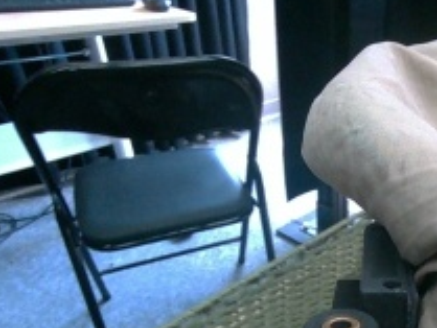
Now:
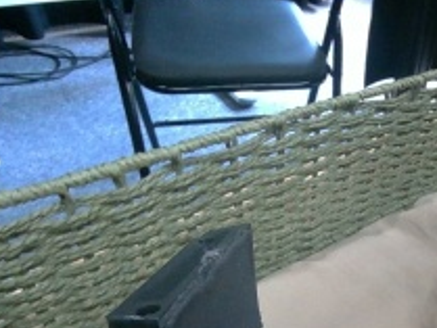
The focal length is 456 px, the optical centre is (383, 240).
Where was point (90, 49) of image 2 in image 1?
[29, 209]
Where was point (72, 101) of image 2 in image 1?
[15, 262]
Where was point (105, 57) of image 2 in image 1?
[44, 214]
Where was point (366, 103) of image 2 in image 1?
[267, 274]
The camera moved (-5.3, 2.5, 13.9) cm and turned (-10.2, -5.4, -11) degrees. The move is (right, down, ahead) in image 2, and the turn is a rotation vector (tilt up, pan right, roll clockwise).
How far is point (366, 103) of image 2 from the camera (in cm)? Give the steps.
In image 1: (267, 274)
Lens distortion: small
With the camera's turn undone = (267, 274) rotated by (10.2, 5.4, 11) degrees = (315, 175)
Disparity in y = 175 - 103 = 72 px
Pixels from centre = 175 - 240 = -65 px
Depth = (focal length * move down - pixels from centre * move ahead) / disparity = (456 * 2.5 - (-65) * 13.9) / 72 = (1140 - (-903.5)) / 72 = 2043.5 / 72 = 28.4 cm
